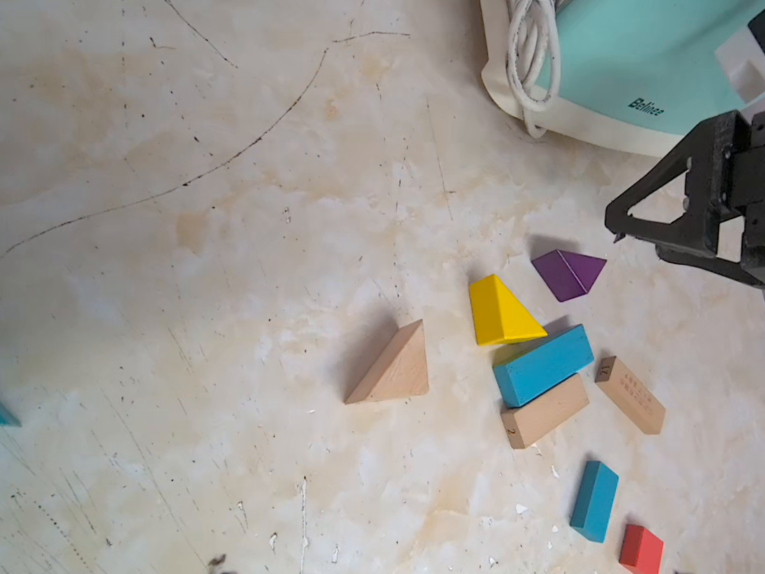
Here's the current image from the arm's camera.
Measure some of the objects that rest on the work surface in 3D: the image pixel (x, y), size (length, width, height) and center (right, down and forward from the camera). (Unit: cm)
1. wooden triangular block: [400, 371]; [5.4, 2.9, 2.8]; [0.6, 5.0, 26.4] cm
2. yellow triangular block: [499, 318]; [5.1, 2.7, 3.0]; [7.5, 2.4, 30.7] cm
3. wooden rectangular block: [524, 426]; [7.5, 2.4, 1.5]; [11.6, 8.6, 31.8] cm
4. blue rectangular block: [521, 379]; [8.8, 3.0, 1.6]; [11.7, 5.6, 32.7] cm

